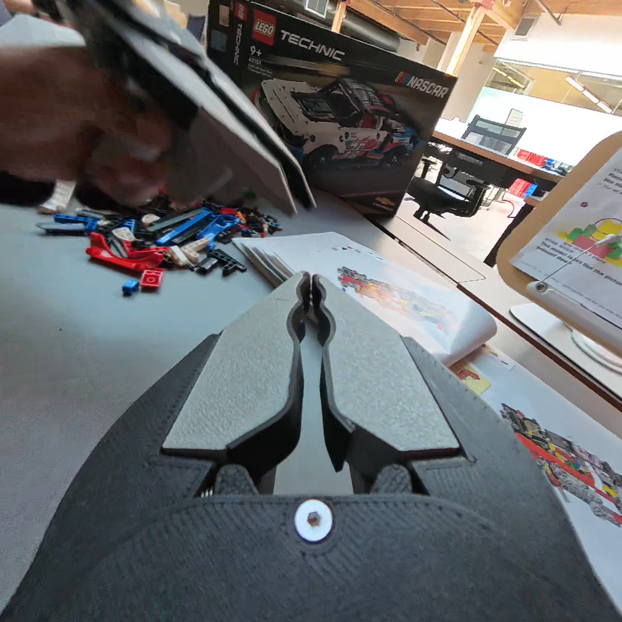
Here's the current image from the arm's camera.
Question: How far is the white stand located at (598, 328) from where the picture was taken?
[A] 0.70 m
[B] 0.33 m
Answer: B

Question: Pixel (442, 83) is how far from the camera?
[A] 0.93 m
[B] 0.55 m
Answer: B

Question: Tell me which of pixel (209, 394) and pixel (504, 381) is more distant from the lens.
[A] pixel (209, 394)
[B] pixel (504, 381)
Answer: B

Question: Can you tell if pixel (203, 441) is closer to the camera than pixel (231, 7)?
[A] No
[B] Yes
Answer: B

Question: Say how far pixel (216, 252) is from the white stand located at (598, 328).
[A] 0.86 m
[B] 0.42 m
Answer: B

